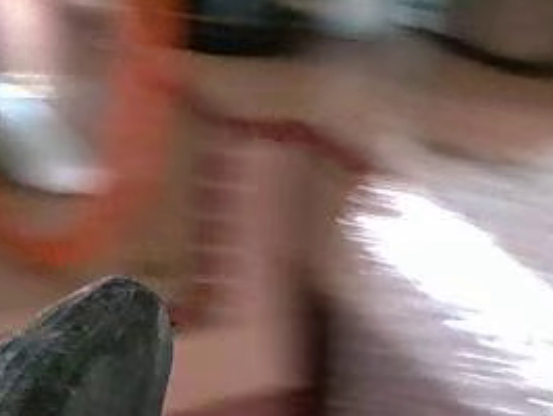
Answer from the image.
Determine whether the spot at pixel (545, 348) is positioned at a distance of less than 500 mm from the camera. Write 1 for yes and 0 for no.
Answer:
1
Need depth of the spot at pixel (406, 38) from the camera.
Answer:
Roughly 736 mm.
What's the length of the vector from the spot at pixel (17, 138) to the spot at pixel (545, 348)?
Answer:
Roughly 447 mm.
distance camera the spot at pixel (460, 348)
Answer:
Roughly 314 mm.
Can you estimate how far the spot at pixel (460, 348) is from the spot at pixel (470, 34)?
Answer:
Roughly 455 mm.
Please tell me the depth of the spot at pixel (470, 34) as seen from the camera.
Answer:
Roughly 709 mm.
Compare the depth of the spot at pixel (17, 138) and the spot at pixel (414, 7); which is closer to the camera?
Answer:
The spot at pixel (17, 138).
